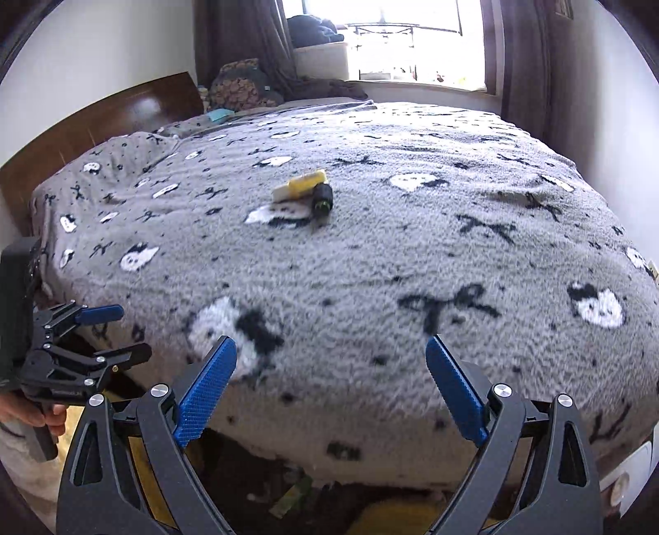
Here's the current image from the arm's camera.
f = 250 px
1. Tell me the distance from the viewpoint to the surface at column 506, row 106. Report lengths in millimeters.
I'd say 1040 millimeters.
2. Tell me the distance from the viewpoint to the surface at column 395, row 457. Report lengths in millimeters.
I'd say 143 millimeters.
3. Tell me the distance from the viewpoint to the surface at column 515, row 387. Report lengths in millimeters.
I'd say 130 millimeters.
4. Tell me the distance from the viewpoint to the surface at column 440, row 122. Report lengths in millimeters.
I'd say 646 millimeters.
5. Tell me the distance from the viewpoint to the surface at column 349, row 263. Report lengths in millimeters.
I'd say 244 millimeters.
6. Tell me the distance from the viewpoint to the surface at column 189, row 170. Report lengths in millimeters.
I'd say 616 millimeters.
